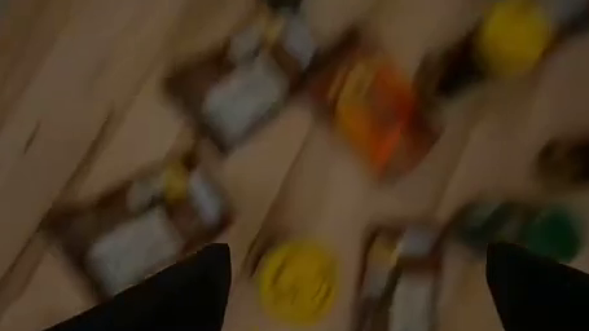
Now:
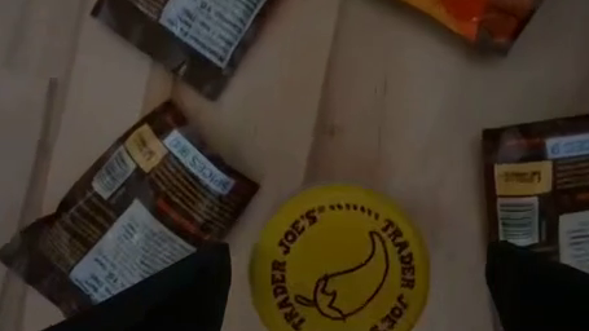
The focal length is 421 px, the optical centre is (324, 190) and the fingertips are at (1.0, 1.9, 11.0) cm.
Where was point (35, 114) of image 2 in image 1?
[92, 133]
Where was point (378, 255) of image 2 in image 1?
[316, 283]
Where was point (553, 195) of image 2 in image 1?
[396, 267]
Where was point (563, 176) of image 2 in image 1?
[404, 257]
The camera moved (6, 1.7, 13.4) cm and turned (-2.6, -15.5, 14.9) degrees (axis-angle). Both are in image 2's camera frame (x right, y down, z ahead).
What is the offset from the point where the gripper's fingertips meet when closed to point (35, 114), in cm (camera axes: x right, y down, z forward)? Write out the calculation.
In image 1: (92, 133)
Lens distortion: small
Without the rotation = (92, 133) rotated by (2.6, 15.5, -14.9) degrees = (214, 162)
Disparity in x = 214 - 35 = 179 px
Pixels from centre = 214 - 324 = -110 px
Depth = (focal length * move right - pixels from centre * move ahead) / disparity = (421 * 6 - (-110) * 13.4) / 179 = (2526 - (-1474)) / 179 = 4000 / 179 = 22.3 cm
Right of the camera ~ -15.5 cm
Down from the camera ~ -4.1 cm
From the fingertips = (right, down, depth) - fingertips = (-15.5, -4.1, 22.3) - (1.0, 1.9, 11.0) = (-16.5, -6.0, 11.3) cm
Between the fingers? no
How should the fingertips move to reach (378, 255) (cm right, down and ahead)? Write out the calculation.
In image 1: (316, 283)
Lens distortion: small
Without the rotation = (316, 283) rotated by (2.6, 15.5, -14.9) degrees = (453, 250)
Disparity in x = 453 - 378 = 75 px
Pixels from centre = 453 - 324 = 129 px
Depth = (focal length * move right - pixels from centre * move ahead) / disparity = (421 * 6 - 129 * 13.4) / 75 = (2526 - 1728.6) / 75 = 797.4 / 75 = 10.6 cm
Right of the camera = (x - centre x) * depth / focal length = (378 - 324) * 10.6 / 421 = 1.4 cm
Down from the camera = (y - centre y) * depth / focal length = (255 - 190) * 10.6 / 421 = 1.6 cm
From the fingertips = (right, down, depth) - fingertips = (1.4, 1.6, 10.6) - (1.0, 1.9, 11.0) = (0.4, -0.3, -0.4) cm
Between the fingers? yes
